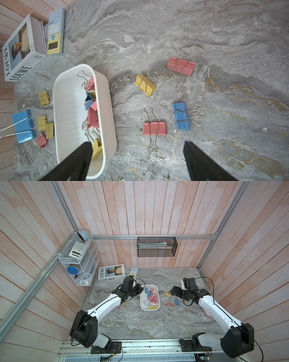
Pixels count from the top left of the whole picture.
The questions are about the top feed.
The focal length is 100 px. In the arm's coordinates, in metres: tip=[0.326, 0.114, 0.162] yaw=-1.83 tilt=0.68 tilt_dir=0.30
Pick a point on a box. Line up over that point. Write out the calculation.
Box: at (69, 109)
Spot straight below the gripper: (165, 119)
Error right in the picture: about -0.283 m
Error up in the picture: about 0.013 m
Picture right, in the arm's axes = (cos(yaw), sin(yaw)) = (cos(-1.83), sin(-1.83)) = (-0.256, -0.967)
Picture up, in the arm's axes = (-sin(yaw), cos(yaw)) = (0.967, -0.256)
Move = error right * picture right + error up * picture up = -0.283 * (-0.256, -0.967) + 0.013 * (0.967, -0.256) = (0.085, 0.270) m
New position = tip + move = (0.326, 0.114) + (0.085, 0.270) = (0.411, 0.384) m
Length of the move = sqrt(0.085^2 + 0.270^2) = 0.283 m
Lined up before moving (within 0.02 m)? 0.283 >= 0.02, so no
